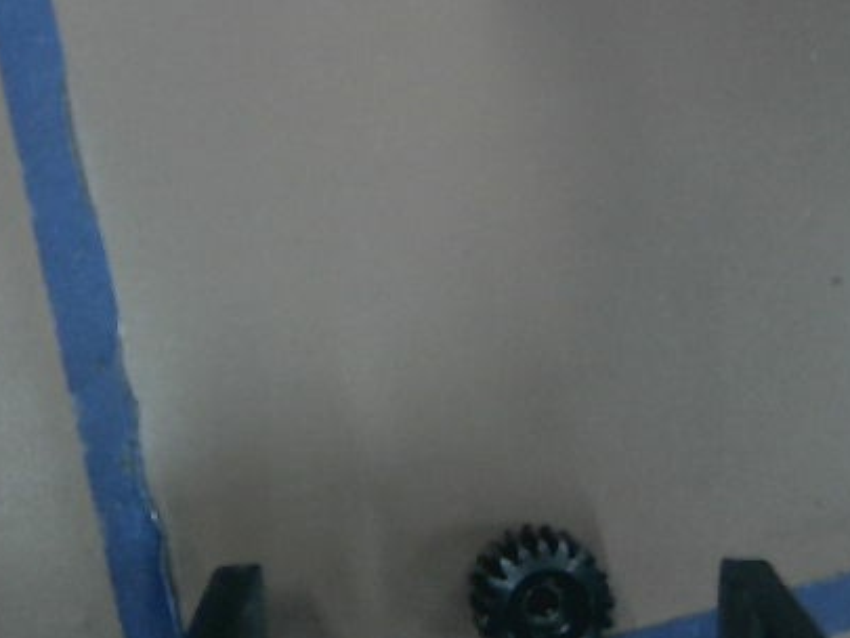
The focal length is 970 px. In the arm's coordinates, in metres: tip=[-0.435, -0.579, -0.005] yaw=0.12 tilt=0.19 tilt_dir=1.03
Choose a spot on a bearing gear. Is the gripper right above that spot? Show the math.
Bearing gear: pixel (540, 597)
Where the gripper would land: (488, 602)
Gap right in the image ~ 0.008 m
Gap up in the image ~ 0.002 m
Image right, in the arm's axes = (cos(yaw), sin(yaw)) = (cos(0.12), sin(0.12)) = (0.993, 0.120)
Image up, in the arm's axes = (-sin(yaw), cos(yaw)) = (-0.120, 0.993)
Move = gap right * image right + gap up * image up = 0.008 * (0.993, 0.120) + 0.002 * (-0.120, 0.993) = (0.008, 0.003) m
Goal = tip + move = (-0.435, -0.579) + (0.008, 0.003) = (-0.427, -0.576) m
Length of the move = sqrt(0.008**2 + 0.003**2) = 0.009 m
Lined up (within 0.02 m)? 0.009 < 0.02, so yes
